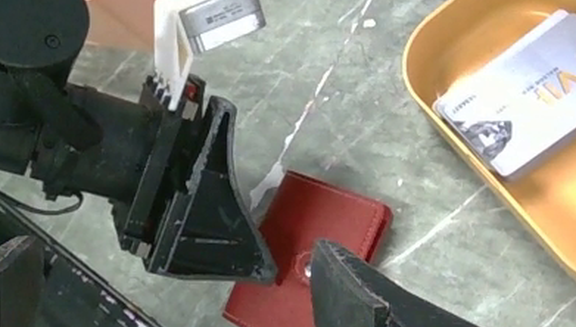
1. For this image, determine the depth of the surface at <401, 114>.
Its depth is about 0.425 m.
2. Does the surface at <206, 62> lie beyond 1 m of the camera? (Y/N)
N
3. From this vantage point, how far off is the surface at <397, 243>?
Depth: 0.398 m.
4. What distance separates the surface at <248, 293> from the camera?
Around 0.404 m.
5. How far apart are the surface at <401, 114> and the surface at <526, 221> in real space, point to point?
0.118 m or so.
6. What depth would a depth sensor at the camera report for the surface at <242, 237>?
That's 0.366 m.
